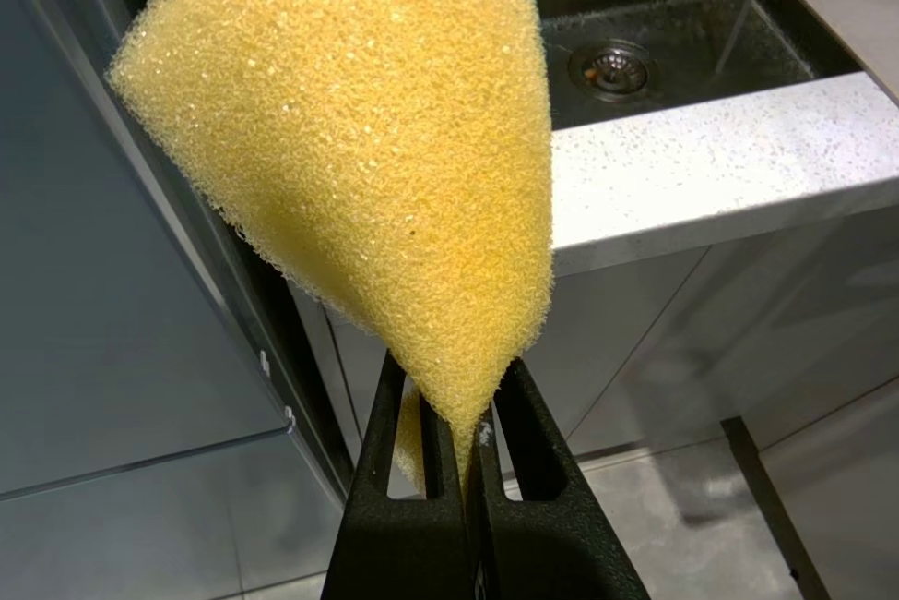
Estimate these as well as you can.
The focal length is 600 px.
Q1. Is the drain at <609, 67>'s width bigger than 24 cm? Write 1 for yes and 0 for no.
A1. 0

